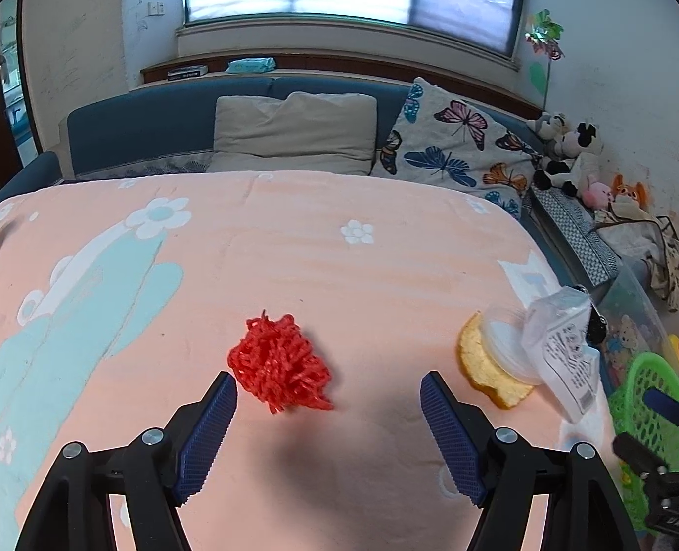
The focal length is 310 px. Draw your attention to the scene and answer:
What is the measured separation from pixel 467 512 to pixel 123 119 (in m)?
1.522

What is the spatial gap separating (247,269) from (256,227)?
6.8 centimetres

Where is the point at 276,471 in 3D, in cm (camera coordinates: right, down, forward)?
(-4.1, 12.8, 16.6)

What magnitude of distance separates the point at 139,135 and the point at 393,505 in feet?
4.609

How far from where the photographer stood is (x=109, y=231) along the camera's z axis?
318 mm

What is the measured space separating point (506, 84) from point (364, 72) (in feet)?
3.365

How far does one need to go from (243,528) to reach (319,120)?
1.053m

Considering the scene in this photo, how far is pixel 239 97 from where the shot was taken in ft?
3.066

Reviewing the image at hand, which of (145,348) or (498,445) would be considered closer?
(498,445)

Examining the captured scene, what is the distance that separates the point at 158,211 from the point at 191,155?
0.869 meters

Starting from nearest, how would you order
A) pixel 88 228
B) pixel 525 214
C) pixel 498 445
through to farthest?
pixel 498 445, pixel 88 228, pixel 525 214

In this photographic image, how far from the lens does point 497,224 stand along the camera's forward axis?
0.413 m

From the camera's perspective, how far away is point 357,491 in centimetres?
16.2

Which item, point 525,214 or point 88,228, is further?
point 525,214

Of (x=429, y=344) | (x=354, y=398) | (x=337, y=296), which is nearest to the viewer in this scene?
(x=354, y=398)

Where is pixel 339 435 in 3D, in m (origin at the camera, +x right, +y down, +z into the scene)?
(0.001, 0.110, 0.190)

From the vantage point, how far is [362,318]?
265 mm

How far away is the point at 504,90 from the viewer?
130.4 centimetres

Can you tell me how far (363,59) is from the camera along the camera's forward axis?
109.7 centimetres

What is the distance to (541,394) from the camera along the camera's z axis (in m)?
0.224

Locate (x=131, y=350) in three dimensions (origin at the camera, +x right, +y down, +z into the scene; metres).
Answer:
(-0.179, 0.062, 0.212)

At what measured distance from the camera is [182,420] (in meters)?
0.076
